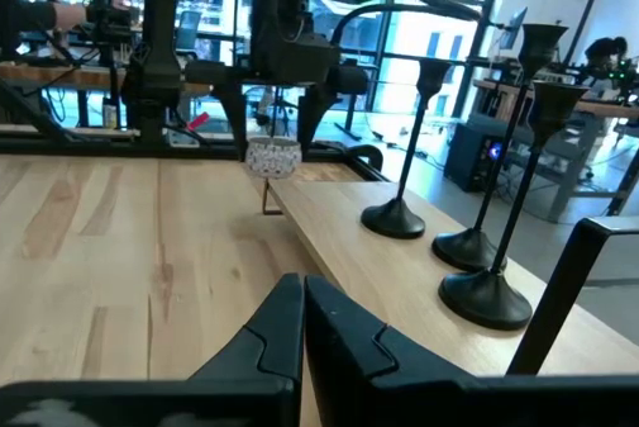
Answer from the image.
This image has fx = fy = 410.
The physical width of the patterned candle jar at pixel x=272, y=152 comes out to 5.6 centimetres.
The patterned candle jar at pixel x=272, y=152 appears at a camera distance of 41.8 centimetres.
